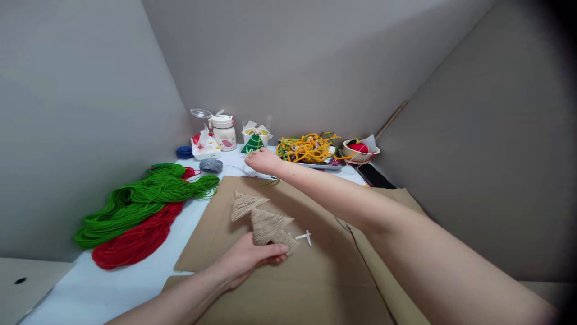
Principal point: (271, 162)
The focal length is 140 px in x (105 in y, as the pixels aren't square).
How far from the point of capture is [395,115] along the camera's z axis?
0.521 meters

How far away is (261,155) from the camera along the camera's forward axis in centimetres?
37.6

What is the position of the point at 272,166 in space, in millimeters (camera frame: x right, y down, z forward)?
(2, 13, 331)

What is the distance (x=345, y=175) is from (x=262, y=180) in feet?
1.043

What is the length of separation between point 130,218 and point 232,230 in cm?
19.8

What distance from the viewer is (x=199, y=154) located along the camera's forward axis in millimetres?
509

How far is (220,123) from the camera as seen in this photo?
1.650ft

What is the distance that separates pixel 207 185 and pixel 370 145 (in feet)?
2.050

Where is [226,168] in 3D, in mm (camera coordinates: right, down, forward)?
(-162, 28, 502)

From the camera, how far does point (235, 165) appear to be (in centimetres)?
51.6

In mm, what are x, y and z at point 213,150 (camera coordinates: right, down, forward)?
(-215, -60, 519)

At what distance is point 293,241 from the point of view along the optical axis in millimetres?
254

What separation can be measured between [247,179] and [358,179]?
0.398m

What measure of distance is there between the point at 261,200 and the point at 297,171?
0.381ft

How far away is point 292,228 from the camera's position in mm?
329

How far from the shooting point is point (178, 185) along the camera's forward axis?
34.1cm

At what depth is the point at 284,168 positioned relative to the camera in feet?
1.015

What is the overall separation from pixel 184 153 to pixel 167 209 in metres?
0.270
